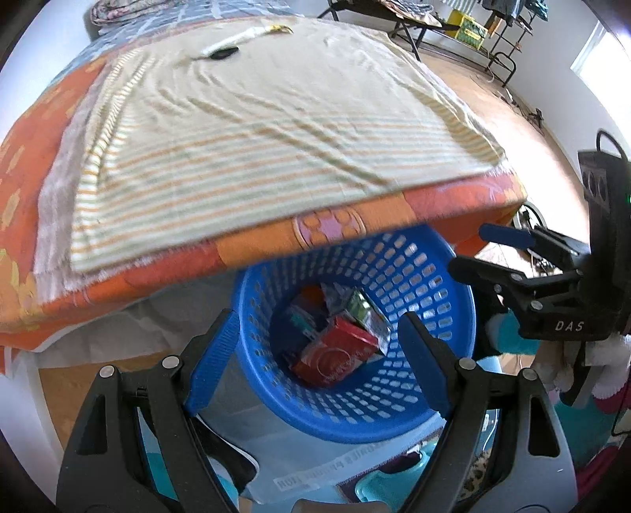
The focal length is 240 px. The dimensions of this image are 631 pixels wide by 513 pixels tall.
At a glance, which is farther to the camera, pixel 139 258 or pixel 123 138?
pixel 123 138

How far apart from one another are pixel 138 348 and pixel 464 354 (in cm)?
54.8

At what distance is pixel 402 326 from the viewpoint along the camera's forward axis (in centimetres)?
10.8

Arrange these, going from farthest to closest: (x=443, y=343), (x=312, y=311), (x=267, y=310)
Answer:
1. (x=312, y=311)
2. (x=267, y=310)
3. (x=443, y=343)

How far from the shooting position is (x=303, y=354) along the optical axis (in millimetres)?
347

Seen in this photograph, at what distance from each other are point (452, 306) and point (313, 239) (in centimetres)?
19.8

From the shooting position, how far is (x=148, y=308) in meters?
0.40

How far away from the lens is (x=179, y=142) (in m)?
0.17

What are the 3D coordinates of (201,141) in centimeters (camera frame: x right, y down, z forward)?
(-9.9, -9.3, 17.9)

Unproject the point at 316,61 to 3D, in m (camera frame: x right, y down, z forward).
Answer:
(0.000, -0.265, 0.269)

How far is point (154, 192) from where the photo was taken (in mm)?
155

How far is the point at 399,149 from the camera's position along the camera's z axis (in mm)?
222

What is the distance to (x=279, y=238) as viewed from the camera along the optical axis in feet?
0.54

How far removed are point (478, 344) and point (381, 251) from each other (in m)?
0.34

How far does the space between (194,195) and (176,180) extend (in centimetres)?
2.4

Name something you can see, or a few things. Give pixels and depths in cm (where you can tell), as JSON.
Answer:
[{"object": "bed", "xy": [118, 283], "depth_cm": 13.1}, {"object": "blue basket", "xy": [413, 409], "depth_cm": 18.8}, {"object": "small yellow scrap", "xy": [279, 28]}, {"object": "striped blanket", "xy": [256, 130], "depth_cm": 19.3}, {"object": "white wrapper strip", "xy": [232, 39]}]

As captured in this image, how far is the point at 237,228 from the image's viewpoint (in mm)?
161

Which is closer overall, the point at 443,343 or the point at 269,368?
the point at 443,343
